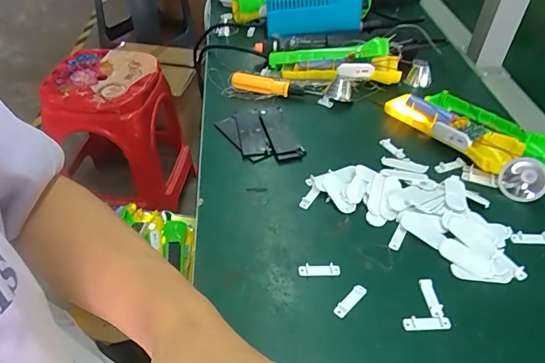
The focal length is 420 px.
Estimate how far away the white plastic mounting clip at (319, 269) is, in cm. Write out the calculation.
Edges: (297, 270), (340, 270)
Actual size ≈ 3.9 cm
Size in pixels = 340 - 297 = 43 px
Depth = focal length × actual size / size in pixels = 420 × 3.9 / 43 = 38.1 cm
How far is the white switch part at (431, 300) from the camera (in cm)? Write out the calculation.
Edges: (423, 279), (439, 317)
Actual size ≈ 3.5 cm
Size in pixels = √((439 - 423)² + (317 - 279)²) = 41 px
Depth = focal length × actual size / size in pixels = 420 × 3.5 / 41 = 35.9 cm
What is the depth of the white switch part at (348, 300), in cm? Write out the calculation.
Edges: (363, 286), (335, 316)
Actual size ≈ 3.5 cm
Size in pixels = √((363 - 335)² + (316 - 286)²) = 41 px
Depth = focal length × actual size / size in pixels = 420 × 3.5 / 41 = 35.9 cm
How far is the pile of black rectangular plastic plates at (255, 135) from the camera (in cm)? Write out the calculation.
Edges: (215, 124), (305, 154)
Actual size ≈ 11.7 cm
Size in pixels = √((305 - 215)² + (154 - 124)²) = 95 px
Depth = focal length × actual size / size in pixels = 420 × 11.7 / 95 = 51.7 cm
